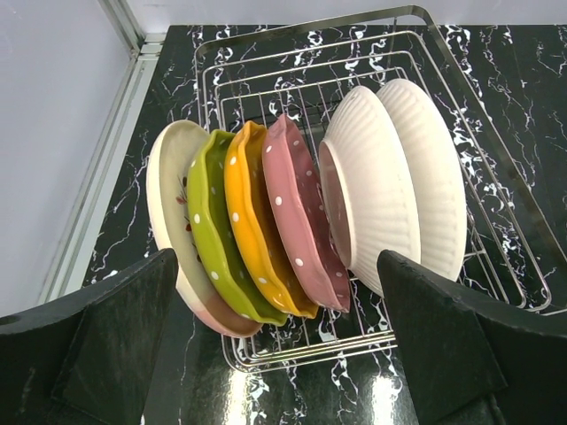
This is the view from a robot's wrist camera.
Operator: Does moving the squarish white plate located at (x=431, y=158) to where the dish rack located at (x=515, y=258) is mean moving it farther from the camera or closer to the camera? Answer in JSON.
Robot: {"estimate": "farther"}
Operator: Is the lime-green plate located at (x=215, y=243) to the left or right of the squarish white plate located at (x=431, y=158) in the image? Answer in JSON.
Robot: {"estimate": "left"}
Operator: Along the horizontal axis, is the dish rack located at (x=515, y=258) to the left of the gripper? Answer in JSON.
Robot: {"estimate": false}
